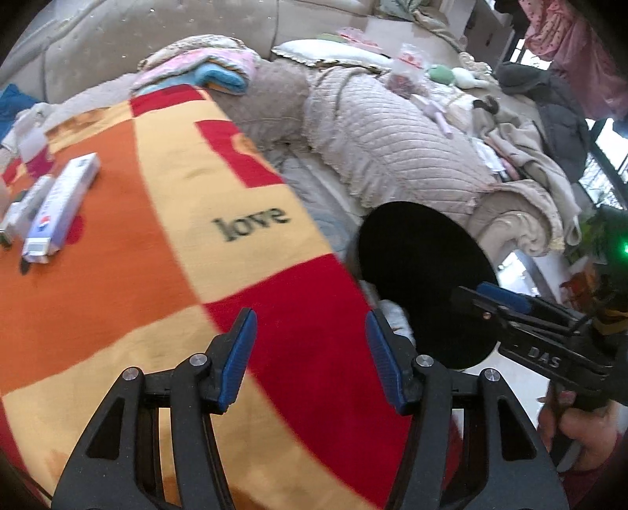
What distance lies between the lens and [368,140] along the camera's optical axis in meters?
0.763

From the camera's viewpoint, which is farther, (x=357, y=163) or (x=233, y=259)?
(x=357, y=163)

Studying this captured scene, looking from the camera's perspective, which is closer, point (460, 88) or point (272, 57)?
point (460, 88)

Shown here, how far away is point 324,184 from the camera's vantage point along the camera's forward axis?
39.53 inches

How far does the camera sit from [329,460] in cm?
9.6

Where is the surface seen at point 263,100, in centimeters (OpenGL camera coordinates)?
(-19.4, 63.8, -82.9)

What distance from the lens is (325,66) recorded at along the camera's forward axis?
0.913m

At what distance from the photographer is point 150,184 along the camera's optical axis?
176 mm

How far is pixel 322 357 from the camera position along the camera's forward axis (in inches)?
5.27

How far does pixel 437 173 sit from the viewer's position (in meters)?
0.588

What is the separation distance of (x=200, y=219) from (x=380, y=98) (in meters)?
0.880

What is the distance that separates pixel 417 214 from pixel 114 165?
1.181 feet

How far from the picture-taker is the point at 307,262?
0.566 ft

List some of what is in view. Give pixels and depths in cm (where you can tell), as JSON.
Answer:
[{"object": "toothpaste box", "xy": [63, 204]}, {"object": "blanket-covered table", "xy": [156, 235], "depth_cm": 15.4}]

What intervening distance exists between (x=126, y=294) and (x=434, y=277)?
1.170 ft

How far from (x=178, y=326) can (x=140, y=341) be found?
0.092 ft

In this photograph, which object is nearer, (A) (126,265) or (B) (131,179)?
(A) (126,265)

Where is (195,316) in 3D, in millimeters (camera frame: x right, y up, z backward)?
(-68, -35, -128)
